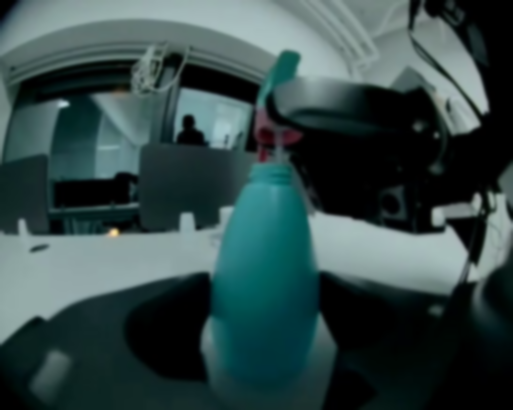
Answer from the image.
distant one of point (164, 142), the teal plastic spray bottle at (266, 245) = point (164, 142)
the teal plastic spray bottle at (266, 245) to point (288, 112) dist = 6.5cm
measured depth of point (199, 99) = 86.1cm
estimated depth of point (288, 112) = 6.0cm
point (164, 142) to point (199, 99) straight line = 48.3cm
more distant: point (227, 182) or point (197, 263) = point (227, 182)
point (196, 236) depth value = 35.6cm
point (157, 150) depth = 32.9cm
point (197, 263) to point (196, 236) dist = 13.8cm
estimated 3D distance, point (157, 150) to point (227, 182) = 22.0cm
